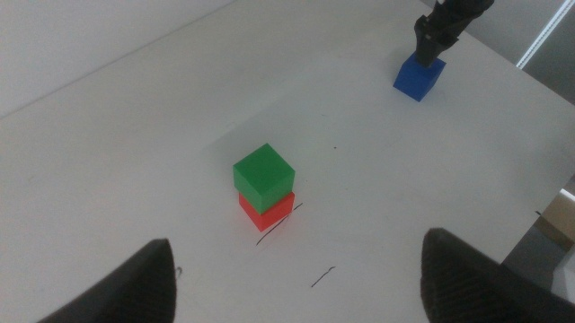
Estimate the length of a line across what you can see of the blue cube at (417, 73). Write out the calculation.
Actual size ~ 5.5 cm
Edge pixels: (402, 64), (434, 83)
Size in pixels = sqrt((434 - 402)**2 + (83 - 64)**2) = 37 px
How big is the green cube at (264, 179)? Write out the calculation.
Actual size ~ 6.4 cm
Edge pixels: (246, 156), (281, 199)
Size in pixels = sqrt((281 - 246)**2 + (199 - 156)**2) = 55 px
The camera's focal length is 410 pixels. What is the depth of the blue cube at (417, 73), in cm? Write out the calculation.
Depth = focal length * actual size / size in pixels = 410 * 5.5 / 37 = 60.9 cm
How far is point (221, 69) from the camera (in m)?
0.666
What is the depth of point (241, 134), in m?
0.600
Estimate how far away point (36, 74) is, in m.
0.586
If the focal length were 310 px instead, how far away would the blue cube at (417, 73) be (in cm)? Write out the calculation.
Depth = focal length * actual size / size in pixels = 310 * 5.5 / 37 = 46.1 cm
